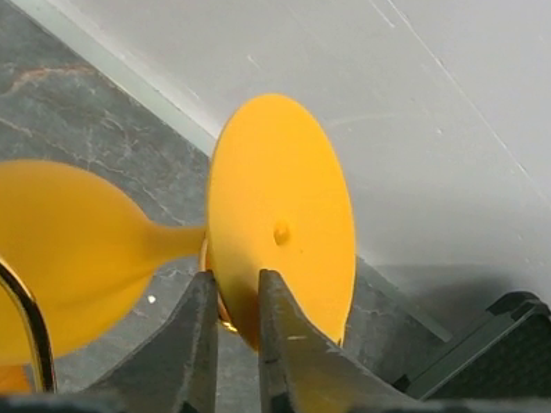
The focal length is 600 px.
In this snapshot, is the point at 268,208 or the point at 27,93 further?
the point at 27,93

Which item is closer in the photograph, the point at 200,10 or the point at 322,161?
the point at 322,161

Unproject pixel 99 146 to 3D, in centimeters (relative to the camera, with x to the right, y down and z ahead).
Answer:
(-14.9, -5.1, 50.0)

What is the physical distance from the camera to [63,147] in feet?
1.562

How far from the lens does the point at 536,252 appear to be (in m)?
0.624

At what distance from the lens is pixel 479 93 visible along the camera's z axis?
457 mm

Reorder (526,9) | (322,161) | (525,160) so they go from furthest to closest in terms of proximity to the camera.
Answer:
(525,160) > (526,9) > (322,161)

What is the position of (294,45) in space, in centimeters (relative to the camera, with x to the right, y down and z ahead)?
(1.4, -12.5, 46.8)

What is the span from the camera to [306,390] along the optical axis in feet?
0.256

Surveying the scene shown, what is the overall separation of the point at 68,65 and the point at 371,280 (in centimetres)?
42.9

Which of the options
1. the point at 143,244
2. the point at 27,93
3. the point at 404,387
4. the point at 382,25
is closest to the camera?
the point at 143,244

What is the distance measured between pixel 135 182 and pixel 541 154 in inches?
13.41

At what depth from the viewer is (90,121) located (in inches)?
19.59

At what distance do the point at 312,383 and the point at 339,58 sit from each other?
41.1 cm

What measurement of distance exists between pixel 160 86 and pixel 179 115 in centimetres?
3.4

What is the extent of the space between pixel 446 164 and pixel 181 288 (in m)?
0.263

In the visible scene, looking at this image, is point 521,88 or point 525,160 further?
point 525,160

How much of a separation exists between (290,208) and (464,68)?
12.78 inches

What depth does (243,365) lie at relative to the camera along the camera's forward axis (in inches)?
22.63

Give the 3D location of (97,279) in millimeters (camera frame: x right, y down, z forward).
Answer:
(-58, 24, 194)

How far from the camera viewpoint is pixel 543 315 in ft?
2.059

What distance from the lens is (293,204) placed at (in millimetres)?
164

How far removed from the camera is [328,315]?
0.169 metres
